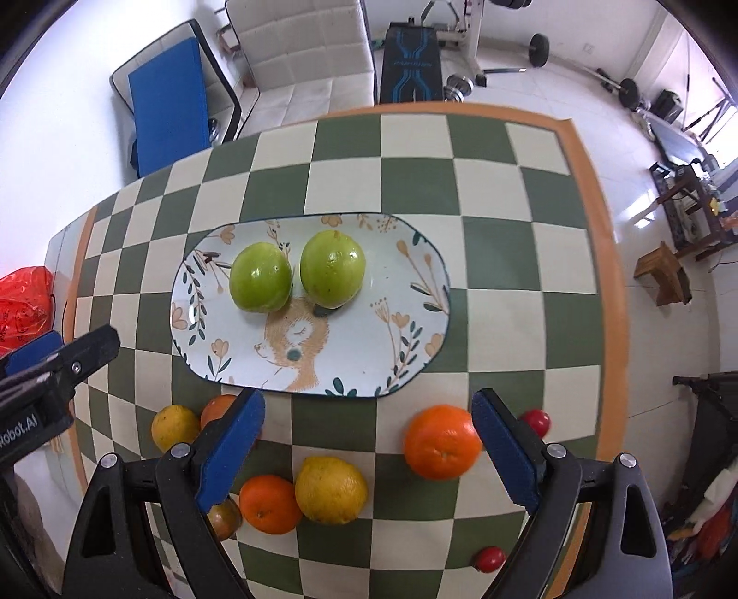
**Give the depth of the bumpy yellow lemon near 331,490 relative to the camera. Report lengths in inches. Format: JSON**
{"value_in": 7.2}

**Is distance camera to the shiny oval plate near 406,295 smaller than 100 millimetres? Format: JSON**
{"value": false}

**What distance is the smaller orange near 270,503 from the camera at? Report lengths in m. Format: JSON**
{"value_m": 0.193}

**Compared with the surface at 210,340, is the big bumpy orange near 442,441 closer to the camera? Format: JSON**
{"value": true}

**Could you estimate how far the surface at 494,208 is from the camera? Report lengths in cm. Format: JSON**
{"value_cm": 25.5}

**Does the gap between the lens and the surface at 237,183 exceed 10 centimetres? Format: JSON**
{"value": true}

